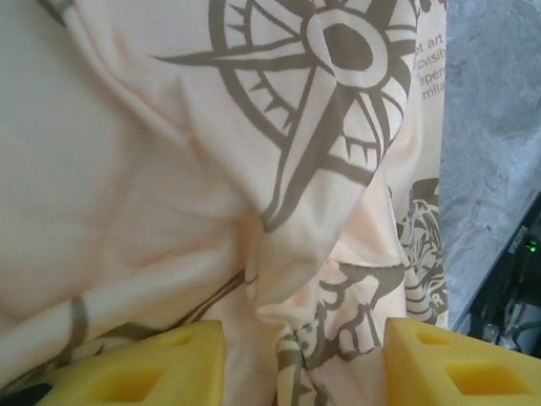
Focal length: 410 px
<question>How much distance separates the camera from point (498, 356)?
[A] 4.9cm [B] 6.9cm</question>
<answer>[B]</answer>
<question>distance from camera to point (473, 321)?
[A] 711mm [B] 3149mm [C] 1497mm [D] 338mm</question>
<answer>[D]</answer>
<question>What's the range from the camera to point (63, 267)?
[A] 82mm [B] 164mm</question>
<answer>[A]</answer>
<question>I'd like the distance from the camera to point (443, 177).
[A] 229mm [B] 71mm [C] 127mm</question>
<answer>[A]</answer>
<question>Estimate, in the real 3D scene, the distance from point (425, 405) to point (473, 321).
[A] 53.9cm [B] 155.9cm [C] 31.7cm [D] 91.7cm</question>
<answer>[C]</answer>
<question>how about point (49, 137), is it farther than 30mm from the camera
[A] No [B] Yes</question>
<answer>[B]</answer>
